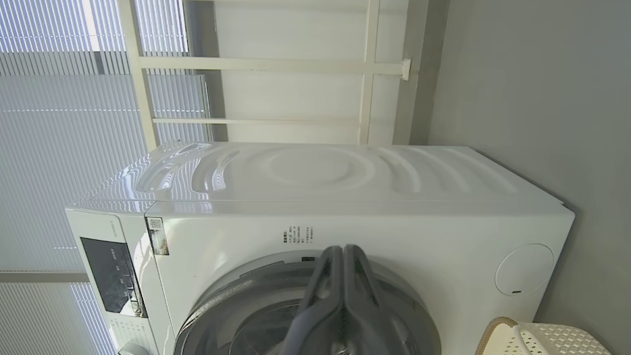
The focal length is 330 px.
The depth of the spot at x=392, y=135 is 134 cm.
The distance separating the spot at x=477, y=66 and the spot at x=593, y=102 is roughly 42 cm.
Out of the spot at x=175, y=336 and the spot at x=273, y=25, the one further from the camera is the spot at x=273, y=25.
